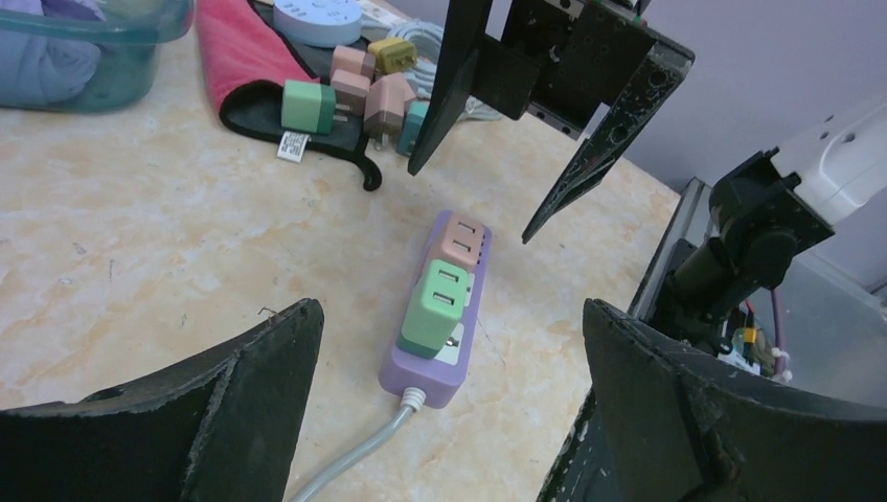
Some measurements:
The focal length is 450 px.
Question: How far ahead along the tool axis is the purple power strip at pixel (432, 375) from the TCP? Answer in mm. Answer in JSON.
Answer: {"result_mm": 35}

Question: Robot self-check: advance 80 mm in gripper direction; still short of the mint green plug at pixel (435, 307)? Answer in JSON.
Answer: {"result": false}

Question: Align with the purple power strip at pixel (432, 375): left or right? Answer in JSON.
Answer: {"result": "left"}

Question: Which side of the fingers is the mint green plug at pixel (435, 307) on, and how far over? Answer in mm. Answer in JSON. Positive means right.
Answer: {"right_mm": -8}

